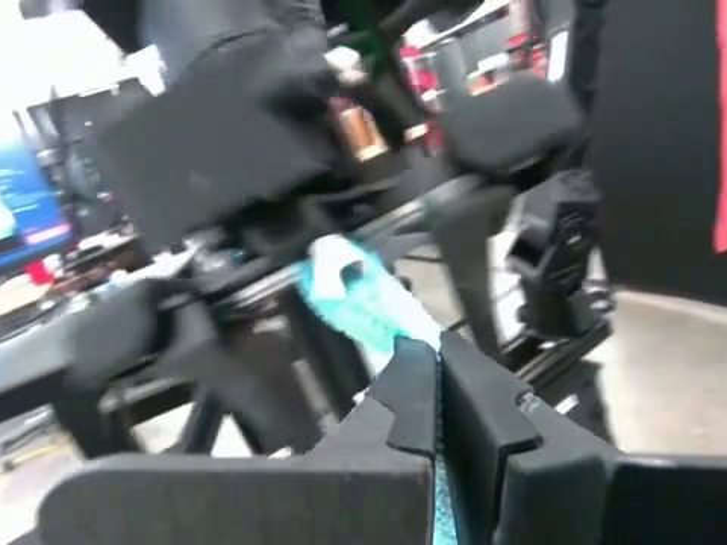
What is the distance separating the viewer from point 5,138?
1.16 meters

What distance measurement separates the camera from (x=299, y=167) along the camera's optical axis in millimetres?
150

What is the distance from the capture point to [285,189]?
15.3 cm

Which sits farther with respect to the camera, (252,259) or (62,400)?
(62,400)

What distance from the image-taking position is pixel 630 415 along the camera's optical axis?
4.553 ft

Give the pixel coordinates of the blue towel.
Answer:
(443, 520)

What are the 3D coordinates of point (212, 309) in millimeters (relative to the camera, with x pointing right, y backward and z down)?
(-56, -186, 14)

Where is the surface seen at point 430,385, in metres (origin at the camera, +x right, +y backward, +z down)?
(0.011, -0.078, 0.018)

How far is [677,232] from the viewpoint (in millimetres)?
1689

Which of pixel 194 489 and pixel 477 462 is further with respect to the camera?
pixel 477 462

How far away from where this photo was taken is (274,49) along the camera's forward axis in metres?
0.15

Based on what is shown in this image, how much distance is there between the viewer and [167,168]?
5.56 inches

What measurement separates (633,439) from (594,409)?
3.434 ft

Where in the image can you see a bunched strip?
[359,295]

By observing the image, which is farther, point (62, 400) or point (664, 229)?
point (664, 229)

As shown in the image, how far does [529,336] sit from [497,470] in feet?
1.49

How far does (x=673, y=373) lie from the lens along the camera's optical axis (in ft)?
4.84

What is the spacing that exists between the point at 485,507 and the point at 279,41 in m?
0.14

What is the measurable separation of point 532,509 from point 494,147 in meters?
0.12
